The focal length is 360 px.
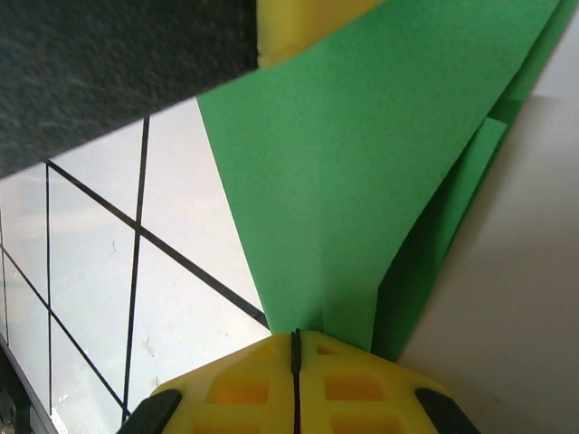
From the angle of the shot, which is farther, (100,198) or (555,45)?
(100,198)

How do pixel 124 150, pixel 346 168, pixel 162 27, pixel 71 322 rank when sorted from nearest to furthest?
pixel 162 27 < pixel 346 168 < pixel 124 150 < pixel 71 322

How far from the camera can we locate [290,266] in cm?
9.4

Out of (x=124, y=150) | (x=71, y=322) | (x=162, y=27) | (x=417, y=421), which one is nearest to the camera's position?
(x=162, y=27)

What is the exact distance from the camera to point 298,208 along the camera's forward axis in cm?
9.0

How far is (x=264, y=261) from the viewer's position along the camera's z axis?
0.330 ft

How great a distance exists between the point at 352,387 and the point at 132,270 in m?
0.12

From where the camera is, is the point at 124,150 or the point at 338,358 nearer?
the point at 338,358

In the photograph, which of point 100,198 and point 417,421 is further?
point 100,198

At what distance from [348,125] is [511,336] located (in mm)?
52

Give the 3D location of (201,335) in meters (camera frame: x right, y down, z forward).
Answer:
(-0.032, 0.041, 0.128)

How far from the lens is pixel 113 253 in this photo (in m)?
0.16

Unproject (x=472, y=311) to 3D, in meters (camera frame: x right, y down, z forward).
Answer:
(0.036, 0.018, 0.070)

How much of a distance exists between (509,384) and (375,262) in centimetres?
3.4

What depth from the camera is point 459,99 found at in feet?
0.21

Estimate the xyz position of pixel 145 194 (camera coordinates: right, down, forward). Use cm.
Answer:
(-5.6, -1.0, 14.0)

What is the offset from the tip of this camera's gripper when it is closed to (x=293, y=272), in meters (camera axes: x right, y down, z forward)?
(-0.001, -0.021, 0.001)

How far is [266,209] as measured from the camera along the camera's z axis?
0.318 ft

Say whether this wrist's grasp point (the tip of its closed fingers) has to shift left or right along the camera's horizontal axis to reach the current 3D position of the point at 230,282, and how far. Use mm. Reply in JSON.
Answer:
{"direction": "left", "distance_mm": 21}

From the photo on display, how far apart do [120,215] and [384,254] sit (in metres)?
0.12

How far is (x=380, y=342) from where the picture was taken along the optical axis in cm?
8.2

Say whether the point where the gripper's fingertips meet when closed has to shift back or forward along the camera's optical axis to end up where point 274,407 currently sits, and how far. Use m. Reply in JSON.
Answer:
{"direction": "back", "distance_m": 0.034}

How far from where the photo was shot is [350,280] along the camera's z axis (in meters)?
0.08

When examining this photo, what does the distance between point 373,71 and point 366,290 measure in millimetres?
47

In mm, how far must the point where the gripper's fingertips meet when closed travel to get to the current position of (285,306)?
12

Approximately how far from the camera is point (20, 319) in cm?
28.6

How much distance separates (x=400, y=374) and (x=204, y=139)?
0.09 m
